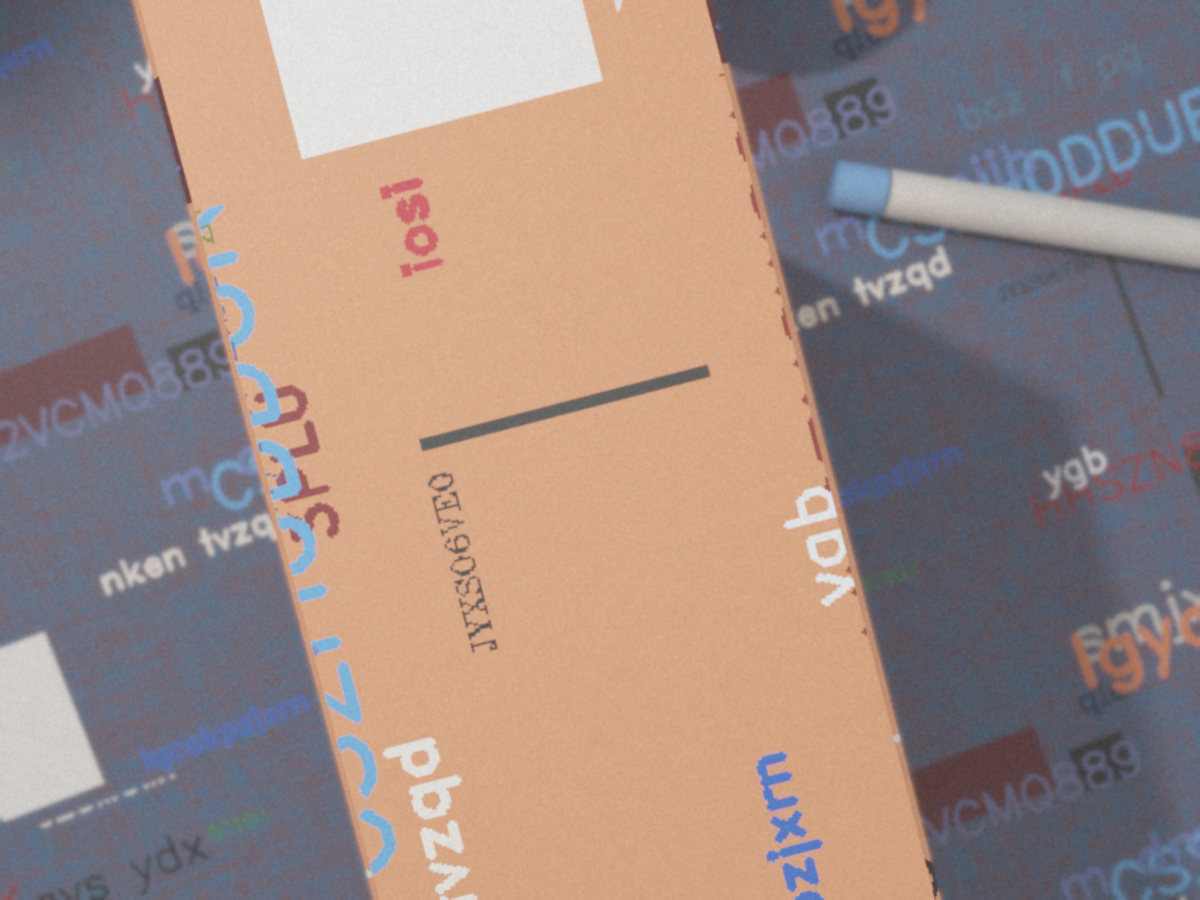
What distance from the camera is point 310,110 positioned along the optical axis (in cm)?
14.9

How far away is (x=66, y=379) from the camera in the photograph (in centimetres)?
36.9

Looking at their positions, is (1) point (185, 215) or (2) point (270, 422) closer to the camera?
(2) point (270, 422)

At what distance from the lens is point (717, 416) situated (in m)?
0.15

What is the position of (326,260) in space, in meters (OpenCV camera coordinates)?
(-0.029, -0.020, 0.149)

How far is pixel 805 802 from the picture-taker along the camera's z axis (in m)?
0.15

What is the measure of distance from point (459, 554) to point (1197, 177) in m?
0.29

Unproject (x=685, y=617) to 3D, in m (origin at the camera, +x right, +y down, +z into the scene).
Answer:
(0.009, 0.018, 0.150)

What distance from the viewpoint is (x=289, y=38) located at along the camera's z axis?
5.85 inches

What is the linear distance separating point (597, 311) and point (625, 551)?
2.5 cm

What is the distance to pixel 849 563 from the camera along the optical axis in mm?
150

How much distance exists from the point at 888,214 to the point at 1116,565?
0.357 feet

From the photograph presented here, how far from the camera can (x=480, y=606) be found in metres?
0.15

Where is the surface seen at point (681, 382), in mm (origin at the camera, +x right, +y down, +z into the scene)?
(9, -7, 150)

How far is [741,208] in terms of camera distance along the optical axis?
0.15 meters

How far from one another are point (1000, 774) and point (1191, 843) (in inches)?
2.09

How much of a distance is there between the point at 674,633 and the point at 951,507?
23.5cm

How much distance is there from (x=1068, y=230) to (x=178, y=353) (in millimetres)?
228

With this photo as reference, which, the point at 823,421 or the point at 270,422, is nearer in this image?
the point at 270,422

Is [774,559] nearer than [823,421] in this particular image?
Yes

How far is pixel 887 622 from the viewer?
37.1cm
